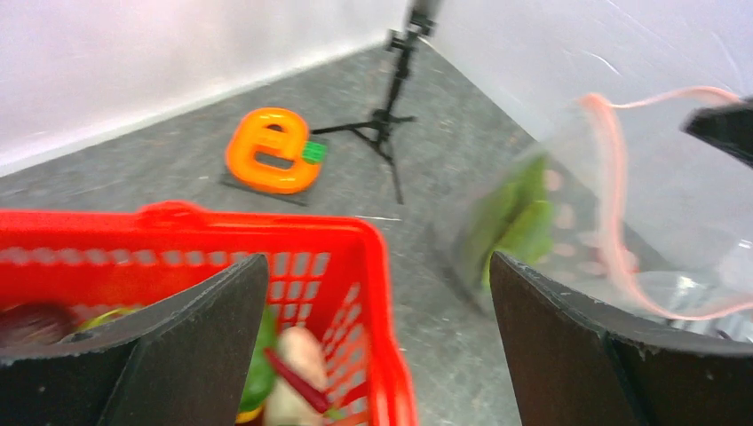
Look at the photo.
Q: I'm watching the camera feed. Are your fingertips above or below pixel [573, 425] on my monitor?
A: The fingertips appear above pixel [573, 425] in the photo.
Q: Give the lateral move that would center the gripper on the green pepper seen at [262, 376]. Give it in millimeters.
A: Relative to the jaws, the side-to-side position of the green pepper seen at [262, 376] is 94 mm left.
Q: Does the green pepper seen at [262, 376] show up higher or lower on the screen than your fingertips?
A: In the image, the green pepper seen at [262, 376] appears lower than the fingertips.
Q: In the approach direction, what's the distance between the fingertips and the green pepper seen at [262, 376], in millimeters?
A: In the gripper's forward direction, the gap from the tips to the green pepper seen at [262, 376] measures 14 mm.
